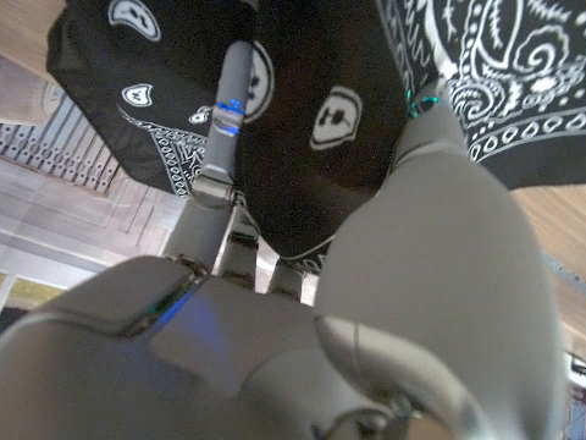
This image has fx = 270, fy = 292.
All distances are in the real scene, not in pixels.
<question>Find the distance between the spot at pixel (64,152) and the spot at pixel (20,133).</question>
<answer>1.9 inches</answer>
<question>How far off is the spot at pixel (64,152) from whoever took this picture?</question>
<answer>16.4 inches</answer>
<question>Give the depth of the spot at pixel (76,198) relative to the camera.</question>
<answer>16.3 inches</answer>
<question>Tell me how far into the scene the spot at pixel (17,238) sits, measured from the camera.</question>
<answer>15.2 inches</answer>
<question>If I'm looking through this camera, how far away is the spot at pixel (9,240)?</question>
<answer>15.1 inches</answer>
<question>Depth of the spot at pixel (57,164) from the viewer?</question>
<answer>16.3 inches</answer>
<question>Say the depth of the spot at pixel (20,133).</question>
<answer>15.7 inches</answer>
